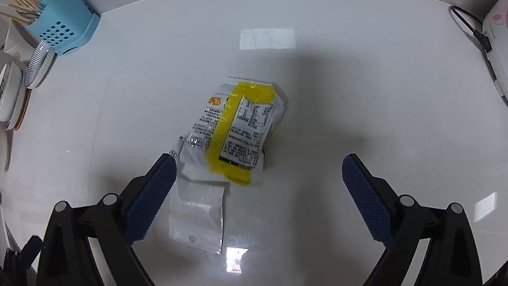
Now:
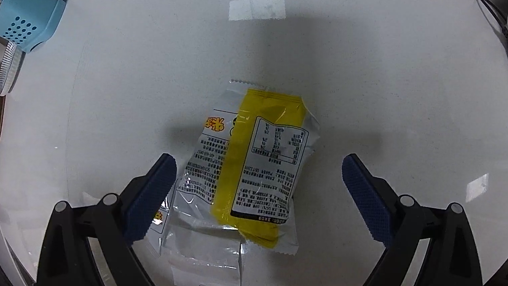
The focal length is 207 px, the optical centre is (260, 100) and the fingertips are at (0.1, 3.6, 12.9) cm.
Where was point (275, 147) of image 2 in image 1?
[253, 116]
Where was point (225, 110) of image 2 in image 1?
[222, 93]
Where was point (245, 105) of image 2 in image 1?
[235, 91]
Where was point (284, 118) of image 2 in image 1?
[261, 98]
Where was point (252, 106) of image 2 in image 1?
[240, 91]
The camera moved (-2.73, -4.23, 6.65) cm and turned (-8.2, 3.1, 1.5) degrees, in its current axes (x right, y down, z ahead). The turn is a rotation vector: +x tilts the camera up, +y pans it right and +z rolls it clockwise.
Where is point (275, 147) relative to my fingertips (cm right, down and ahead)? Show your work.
Match in image 1: (253, 116)
Lens distortion: small
Corrected for the turn = (253, 116) rotated by (8.2, -3.1, -1.5) degrees = (242, 87)
Parallax in y = 87 - 147 = -60 px
Pixels from centre = 87 - 100 = -13 px
Depth = (focal length * move down - pixels from centre * move ahead) / parallax = (207 * (-4.23) - (-13) * 6.65) / (-60) = (-875.61 - (-86.45)) / (-60) = -789.16 / (-60) = 13.2 cm
Right of the camera = (x - centre x) * depth / focal length = (275 - 260) * 13.2 / 207 = 1.0 cm
Down from the camera = (y - centre y) * depth / focal length = (147 - 100) * 13.2 / 207 = 3.0 cm
Offset = (right, down, depth) - fingertips = (1.0, 3.0, 13.2) - (0.1, 3.6, 12.9) = (0.9, -0.6, 0.3) cm
Would the fingertips close on that exact spot? yes
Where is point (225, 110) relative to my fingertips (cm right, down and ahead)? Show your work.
Match in image 1: (222, 93)
Lens distortion: small
Corrected for the turn = (222, 93) rotated by (8.2, -3.1, -1.5) degrees = (209, 64)
Parallax in y = 64 - 110 = -46 px
Pixels from centre = 64 - 100 = -36 px
Depth = (focal length * move down - pixels from centre * move ahead) / parallax = (207 * (-4.23) - (-36) * 6.65) / (-46) = (-875.61 - (-239.4)) / (-46) = -636.21 / (-46) = 13.8 cm
Right of the camera = (x - centre x) * depth / focal length = (225 - 260) * 13.8 / 207 = -2.3 cm
Down from the camera = (y - centre y) * depth / focal length = (110 - 100) * 13.8 / 207 = 0.7 cm
Offset = (right, down, depth) - fingertips = (-2.3, 0.7, 13.8) - (0.1, 3.6, 12.9) = (-2.4, -2.9, 0.9) cm
Would the fingertips close on that exact spot? no
